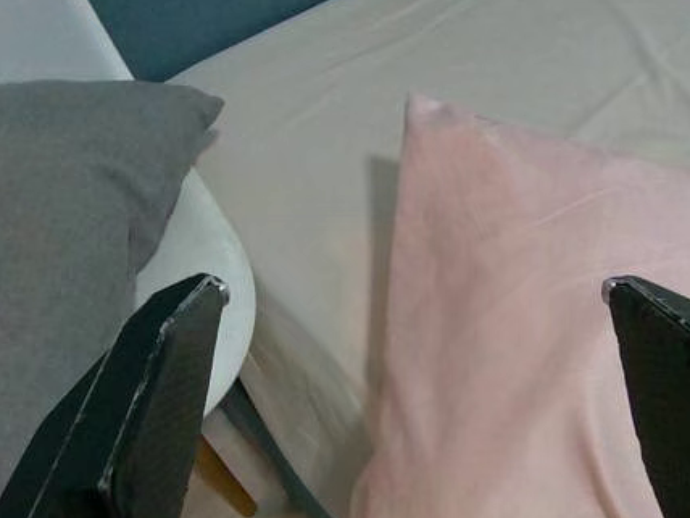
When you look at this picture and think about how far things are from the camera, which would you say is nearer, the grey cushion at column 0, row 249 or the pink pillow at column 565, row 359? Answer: The pink pillow
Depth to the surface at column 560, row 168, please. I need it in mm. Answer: 478 millimetres
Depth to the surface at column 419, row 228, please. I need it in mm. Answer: 513 millimetres
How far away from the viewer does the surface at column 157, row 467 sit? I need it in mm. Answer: 85 millimetres
